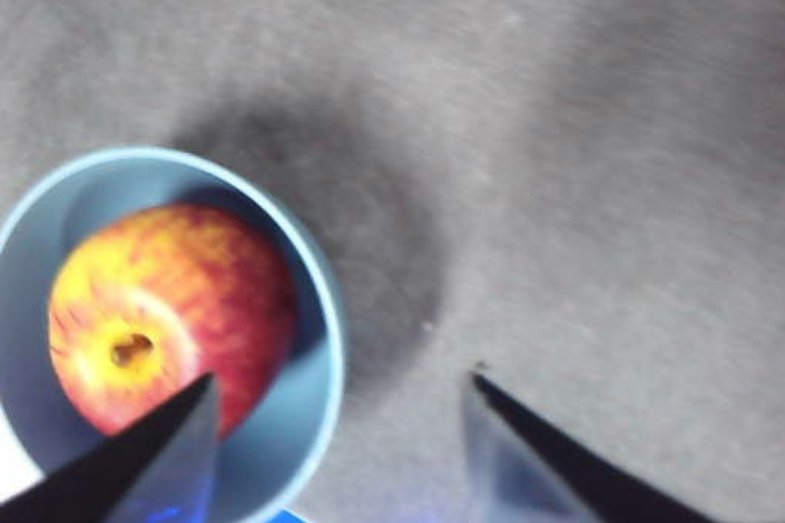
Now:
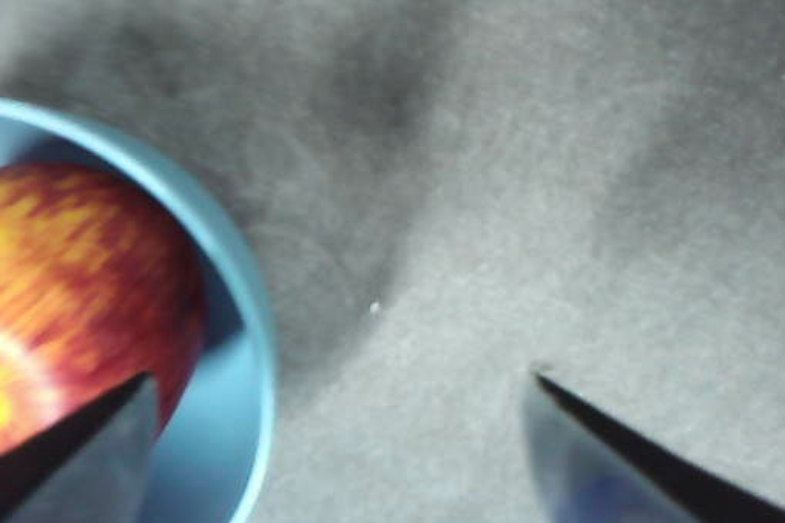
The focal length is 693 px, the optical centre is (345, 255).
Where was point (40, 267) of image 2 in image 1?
[191, 261]
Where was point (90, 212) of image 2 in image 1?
[223, 231]
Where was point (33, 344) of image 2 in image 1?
[183, 311]
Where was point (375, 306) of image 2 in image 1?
[427, 325]
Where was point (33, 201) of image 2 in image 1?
[187, 220]
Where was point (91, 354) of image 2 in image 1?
[220, 321]
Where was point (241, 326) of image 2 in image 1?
[324, 333]
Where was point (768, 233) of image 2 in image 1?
[744, 267]
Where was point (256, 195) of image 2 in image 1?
[339, 236]
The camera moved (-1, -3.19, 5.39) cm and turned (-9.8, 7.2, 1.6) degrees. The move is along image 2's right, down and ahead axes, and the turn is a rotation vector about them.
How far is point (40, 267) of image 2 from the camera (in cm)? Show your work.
Same point in image 1: (191, 261)
Lens distortion: small
Corrected for the turn = (191, 261) rotated by (9.8, -7.2, -1.6) degrees = (92, 145)
Shift in y = 145 - 267 = -122 px
Pixels from centre = 145 - 255 = -110 px
Depth = (focal length · move down - pixels from centre · move ahead) / shift = (693 · (-3.19) - (-110) · 5.39) / (-122) = (-2210.67 - (-592.9)) / (-122) = -1617.77 / (-122) = 13.3 cm
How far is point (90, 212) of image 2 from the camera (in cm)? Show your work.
Same point in image 1: (223, 231)
Lens distortion: small
Corrected for the turn = (223, 231) rotated by (9.8, -7.2, -1.6) degrees = (125, 113)
Shift in y = 113 - 212 = -99 px
Pixels from centre = 113 - 255 = -142 px
Depth = (focal length · move down - pixels from centre · move ahead) / shift = (693 · (-3.19) - (-142) · 5.39) / (-99) = (-2210.67 - (-765.38)) / (-99) = -1445.29 / (-99) = 14.6 cm
